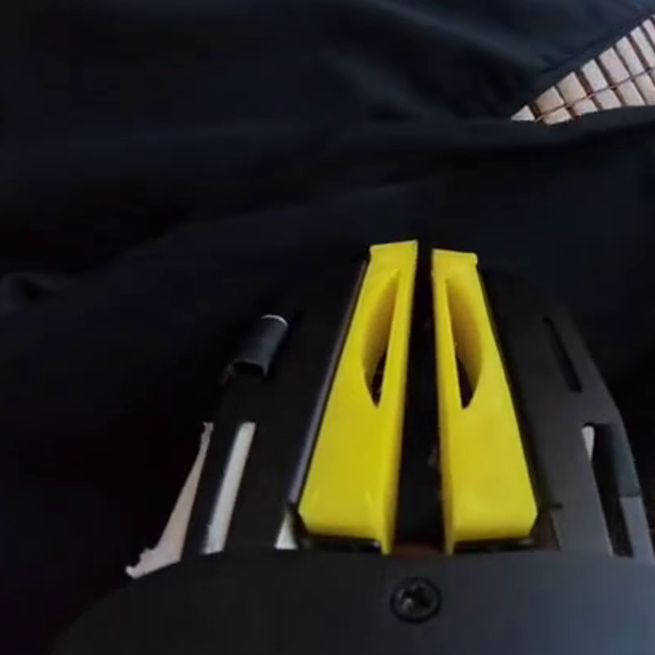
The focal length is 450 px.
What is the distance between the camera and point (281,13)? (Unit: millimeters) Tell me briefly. The camera sees point (281,13) at a depth of 165 millimeters.
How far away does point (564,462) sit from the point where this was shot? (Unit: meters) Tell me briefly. Measured from the camera, point (564,462) is 0.066 meters away.
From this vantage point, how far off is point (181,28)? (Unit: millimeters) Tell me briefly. Looking through the camera, point (181,28) is about 157 millimeters away.
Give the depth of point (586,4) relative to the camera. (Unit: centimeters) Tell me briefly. Point (586,4) sits 20.2 centimeters from the camera.
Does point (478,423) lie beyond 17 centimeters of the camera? nope
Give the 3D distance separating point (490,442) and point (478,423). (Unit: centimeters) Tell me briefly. Measured in 3D, the distance from point (490,442) to point (478,423) is 0.5 centimeters.
